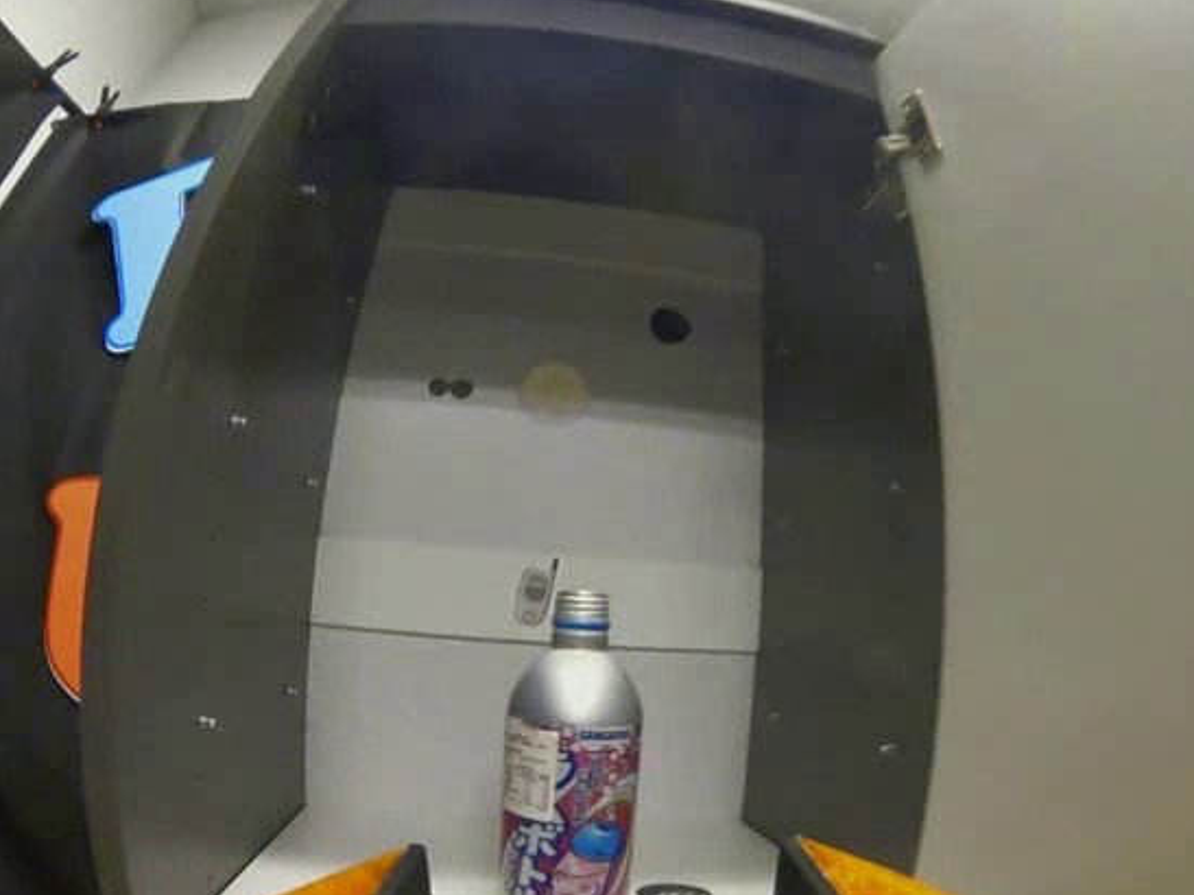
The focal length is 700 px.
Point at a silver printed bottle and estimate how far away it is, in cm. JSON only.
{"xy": [572, 745], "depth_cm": 27.3}
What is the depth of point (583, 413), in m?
0.542
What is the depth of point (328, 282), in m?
0.405
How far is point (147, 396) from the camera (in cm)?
20.4
